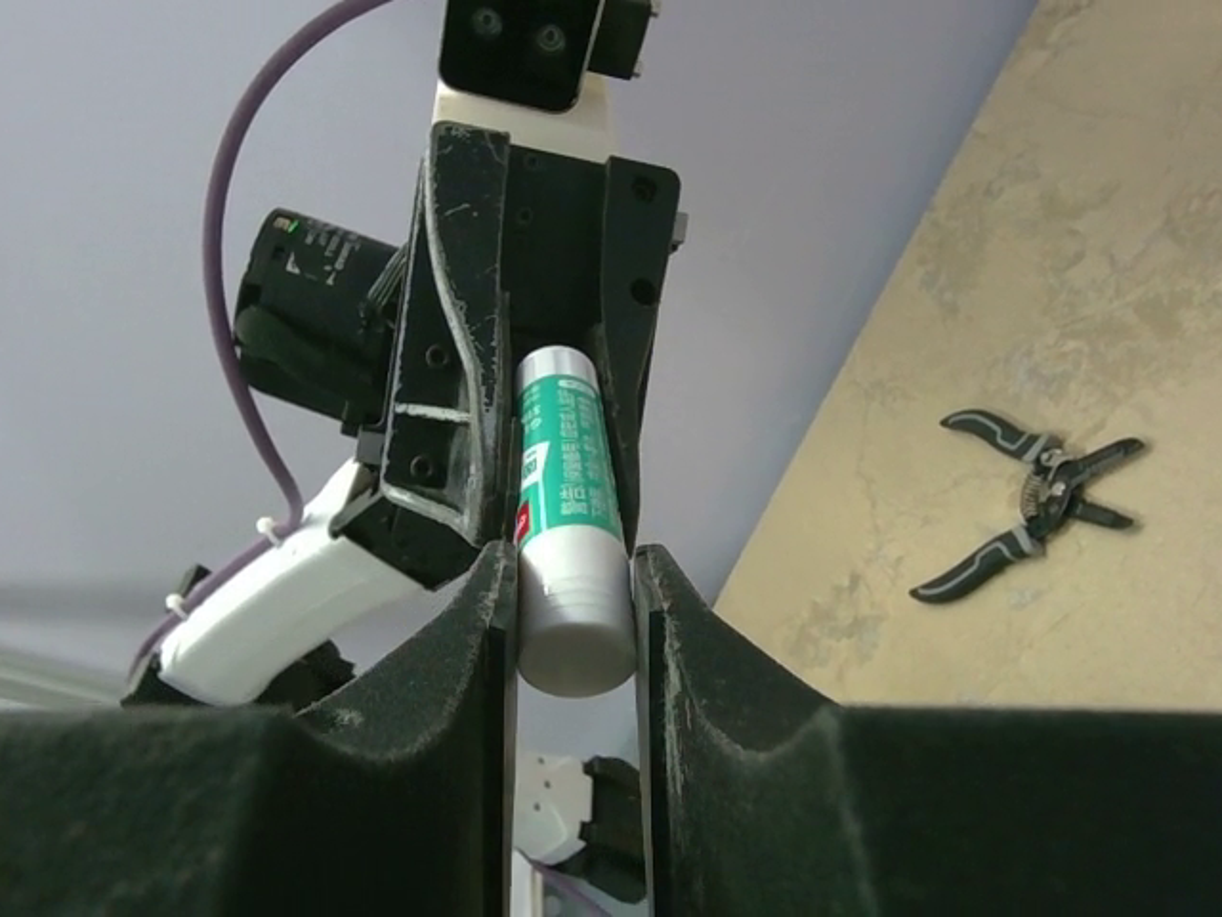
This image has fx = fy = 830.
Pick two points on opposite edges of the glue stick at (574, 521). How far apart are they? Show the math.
Real size ~ 1.8 cm
Opposite edges: (515, 523), (619, 520)
Apparent size = sqrt((619 - 515)**2 + (523 - 520)**2) = 104 px
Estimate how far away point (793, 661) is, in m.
0.677
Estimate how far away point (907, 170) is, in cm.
72.6
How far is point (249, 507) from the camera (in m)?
0.811
